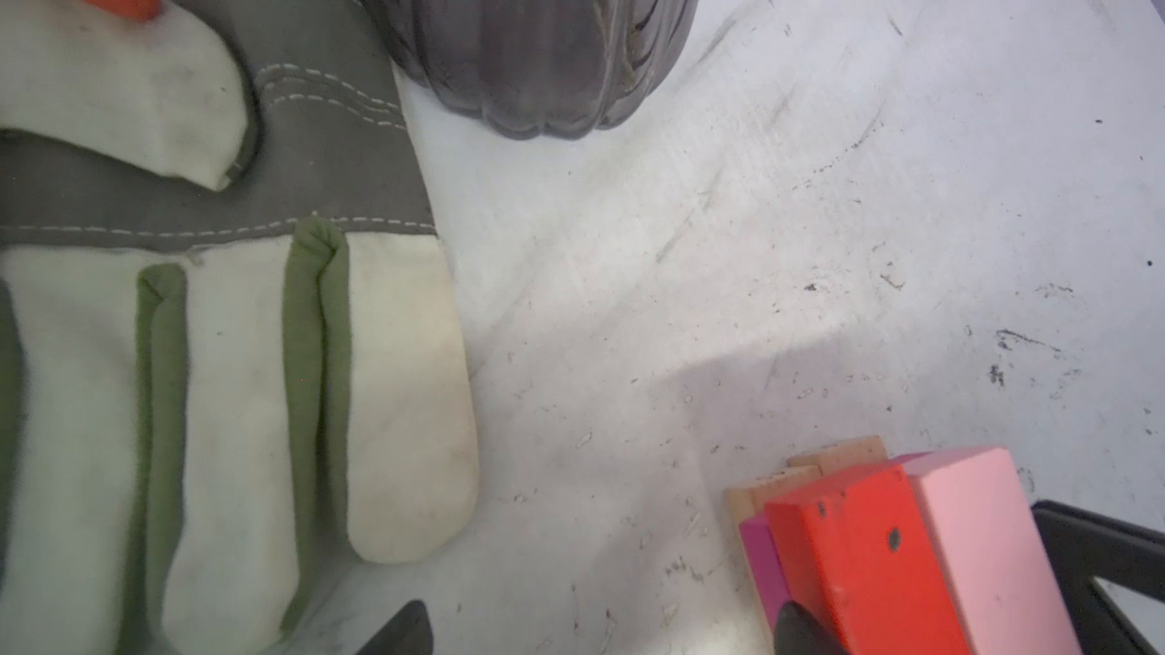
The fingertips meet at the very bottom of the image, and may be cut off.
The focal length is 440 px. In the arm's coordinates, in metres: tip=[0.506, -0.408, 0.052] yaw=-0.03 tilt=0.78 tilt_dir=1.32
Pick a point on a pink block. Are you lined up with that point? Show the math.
Pink block: at (990, 568)
Where the gripper would land if it went straight down: (583, 609)
Error right in the picture ≈ 0.087 m
Error up in the picture ≈ 0.012 m
Picture right, in the arm's axes = (cos(yaw), sin(yaw)) = (cos(-0.03), sin(-0.03)) = (1.000, -0.030)
Picture up, in the arm's axes = (-sin(yaw), cos(yaw)) = (0.030, 1.000)
Move = error right × picture right + error up × picture up = 0.087 × (1.000, -0.030) + 0.012 × (0.030, 1.000) = (0.087, 0.009) m
Target = tip + move = (0.506, -0.408) + (0.087, 0.009) = (0.593, -0.399) m
Distance to move = √(0.087² + 0.009²) = 0.087 m
Lined up (within 0.02 m)? 0.087 ≥ 0.02, so no
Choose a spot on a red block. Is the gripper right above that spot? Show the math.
Red block: at (870, 590)
Where the gripper would land if it went straight down: (583, 609)
Error right in the picture ≈ 0.053 m
Error up in the picture ≈ 0.008 m
Picture right, in the arm's axes = (cos(yaw), sin(yaw)) = (cos(-0.03), sin(-0.03)) = (1.000, -0.030)
Picture up, in the arm's axes = (-sin(yaw), cos(yaw)) = (0.030, 1.000)
Move = error right × picture right + error up × picture up = 0.053 × (1.000, -0.030) + 0.008 × (0.030, 1.000) = (0.053, 0.006) m
Target = tip + move = (0.506, -0.408) + (0.053, 0.006) = (0.559, -0.402) m
Distance to move = √(0.053² + 0.006²) = 0.053 m
Lined up (within 0.02 m)? 0.053 ≥ 0.02, so no
